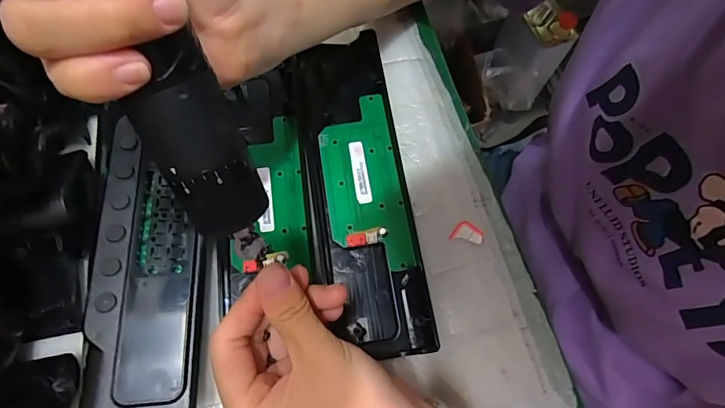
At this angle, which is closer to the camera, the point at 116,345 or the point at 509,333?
the point at 116,345

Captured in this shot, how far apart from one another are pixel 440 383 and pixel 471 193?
0.449ft

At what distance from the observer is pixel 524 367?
10.94 inches

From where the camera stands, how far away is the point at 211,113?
6.03 inches

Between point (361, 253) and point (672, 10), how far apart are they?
0.226m

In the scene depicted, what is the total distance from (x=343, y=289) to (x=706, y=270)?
198mm

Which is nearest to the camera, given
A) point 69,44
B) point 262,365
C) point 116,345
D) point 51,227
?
point 69,44

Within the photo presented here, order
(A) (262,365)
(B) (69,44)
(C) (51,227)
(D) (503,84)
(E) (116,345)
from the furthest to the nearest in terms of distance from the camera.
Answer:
(D) (503,84), (C) (51,227), (E) (116,345), (A) (262,365), (B) (69,44)

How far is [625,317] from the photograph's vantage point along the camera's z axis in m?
0.290

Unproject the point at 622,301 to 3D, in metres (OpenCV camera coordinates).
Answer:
(0.179, 0.067, 0.287)

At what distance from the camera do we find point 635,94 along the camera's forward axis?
0.238 meters

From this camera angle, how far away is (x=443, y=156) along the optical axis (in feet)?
1.066

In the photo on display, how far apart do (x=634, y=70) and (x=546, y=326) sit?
170mm

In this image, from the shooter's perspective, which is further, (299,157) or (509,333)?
(299,157)

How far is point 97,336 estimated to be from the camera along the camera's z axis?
0.807 feet

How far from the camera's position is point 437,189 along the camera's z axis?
1.038 ft

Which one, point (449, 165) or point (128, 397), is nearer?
point (128, 397)

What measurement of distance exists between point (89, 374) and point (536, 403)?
0.273m

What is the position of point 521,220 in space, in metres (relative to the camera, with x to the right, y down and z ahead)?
(0.157, 0.016, 0.412)

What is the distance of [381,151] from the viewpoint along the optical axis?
0.312m

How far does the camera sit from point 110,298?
0.253 metres

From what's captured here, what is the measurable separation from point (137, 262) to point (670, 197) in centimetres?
32.6

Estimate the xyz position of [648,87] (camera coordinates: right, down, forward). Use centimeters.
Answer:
(15.8, -6.5, 23.1)
